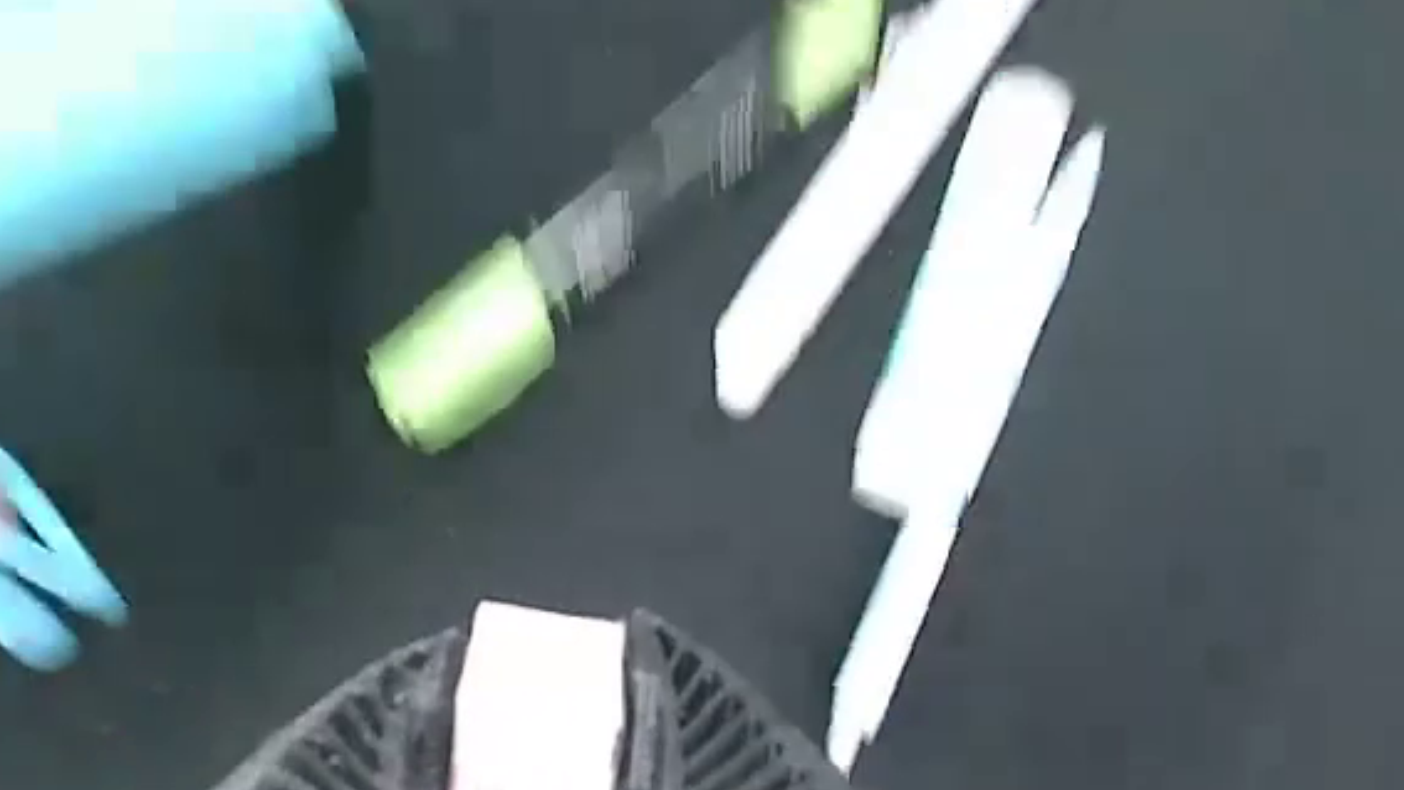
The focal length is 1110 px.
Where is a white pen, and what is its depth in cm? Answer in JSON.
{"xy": [944, 55], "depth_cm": 24.1}
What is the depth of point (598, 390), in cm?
24.4
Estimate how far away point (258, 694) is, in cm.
23.6
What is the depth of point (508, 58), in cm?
23.0
